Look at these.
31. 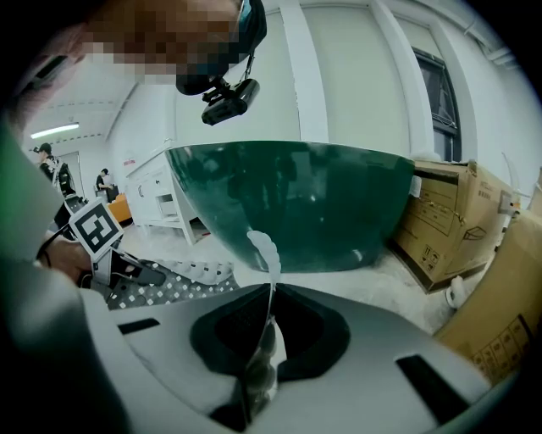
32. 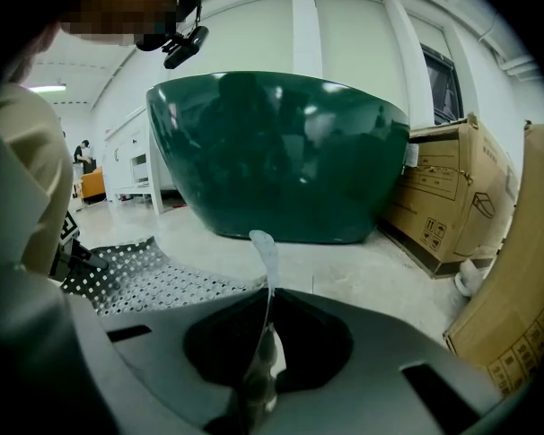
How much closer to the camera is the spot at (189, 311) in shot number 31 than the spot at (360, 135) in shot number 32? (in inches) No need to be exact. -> 9 in
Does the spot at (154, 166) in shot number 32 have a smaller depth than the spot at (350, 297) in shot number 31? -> nope
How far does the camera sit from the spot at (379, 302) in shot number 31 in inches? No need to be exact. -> about 12 in
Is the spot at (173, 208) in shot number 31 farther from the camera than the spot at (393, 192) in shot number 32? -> yep
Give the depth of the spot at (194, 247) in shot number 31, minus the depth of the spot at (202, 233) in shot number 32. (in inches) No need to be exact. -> 6 in
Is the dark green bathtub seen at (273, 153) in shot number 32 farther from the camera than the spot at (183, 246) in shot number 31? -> nope
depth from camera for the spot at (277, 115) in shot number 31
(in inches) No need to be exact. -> about 28 in
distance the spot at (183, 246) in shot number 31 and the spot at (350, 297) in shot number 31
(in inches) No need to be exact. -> about 38 in
